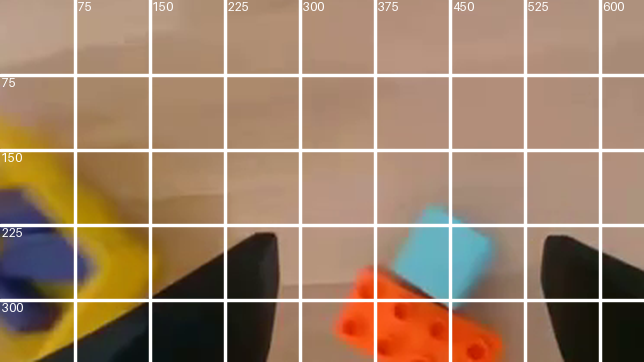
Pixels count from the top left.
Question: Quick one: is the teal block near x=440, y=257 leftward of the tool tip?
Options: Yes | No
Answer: No

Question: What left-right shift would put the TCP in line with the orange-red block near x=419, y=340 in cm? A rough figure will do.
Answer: Right by 1 cm

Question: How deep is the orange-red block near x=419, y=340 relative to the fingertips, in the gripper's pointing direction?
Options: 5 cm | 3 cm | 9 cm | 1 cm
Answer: 9 cm

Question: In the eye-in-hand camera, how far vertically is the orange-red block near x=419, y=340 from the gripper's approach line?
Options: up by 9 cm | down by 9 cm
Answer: down by 9 cm

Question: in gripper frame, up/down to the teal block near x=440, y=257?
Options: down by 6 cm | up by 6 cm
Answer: down by 6 cm

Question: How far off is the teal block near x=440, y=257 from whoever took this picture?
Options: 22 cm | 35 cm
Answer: 22 cm

